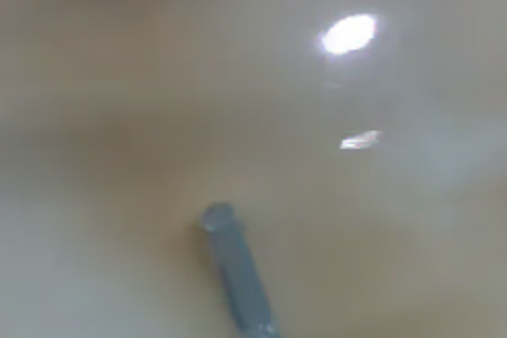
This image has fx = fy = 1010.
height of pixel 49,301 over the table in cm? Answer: 0.0 cm
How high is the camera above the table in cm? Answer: 26.8 cm
